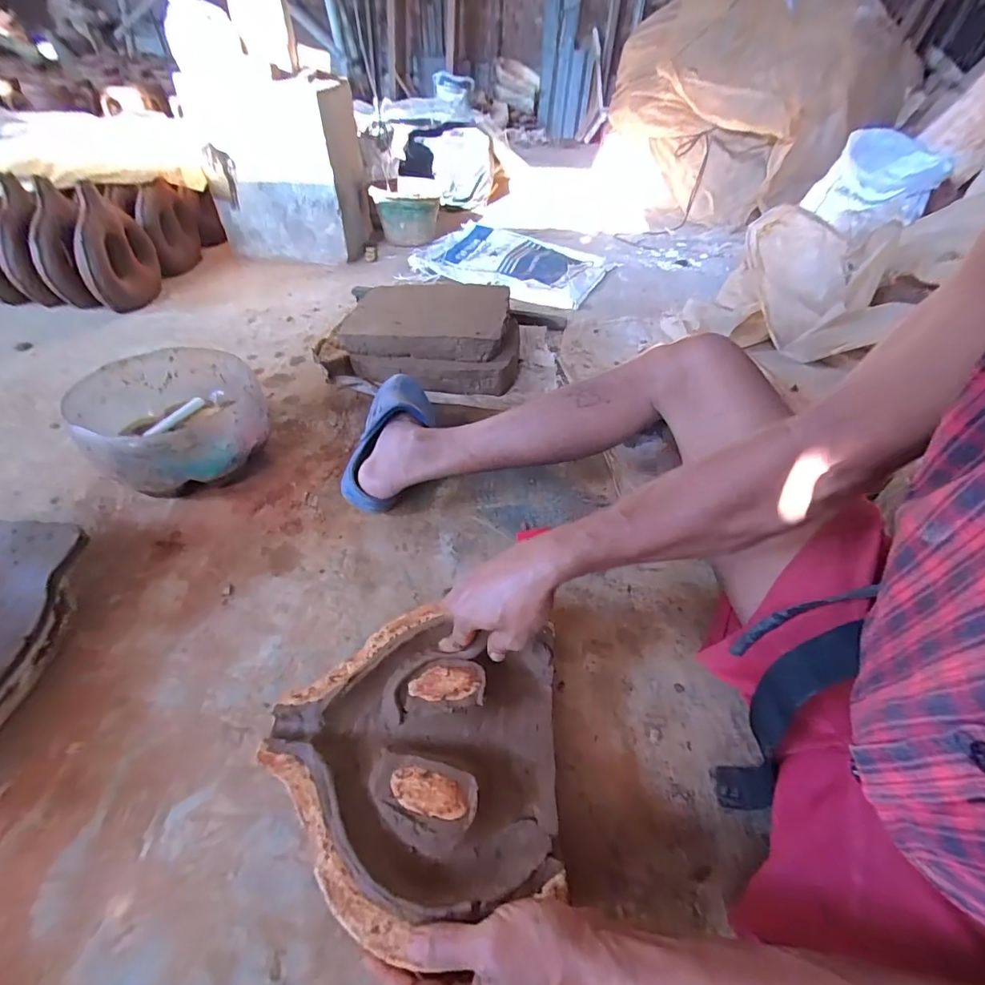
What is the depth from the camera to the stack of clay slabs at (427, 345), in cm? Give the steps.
Edges: (335, 334), (519, 340)
Actual size across the view: about 37.2 cm
Apparent size = sqrt((519 - 335)^2 + (340 - 334)^2) = 184 px
Focal length: about 460 px
Depth = focal length * actual size / apparent size = 460 * 37.2 / 184 = 93.0 cm
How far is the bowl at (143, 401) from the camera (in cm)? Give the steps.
Edges: (62, 419), (269, 419)
Actual size across the view: about 31.6 cm
Apparent size = 269 - 62 = 207 px
Depth = focal length * actual size / apparent size = 460 * 31.6 / 207 = 70.2 cm
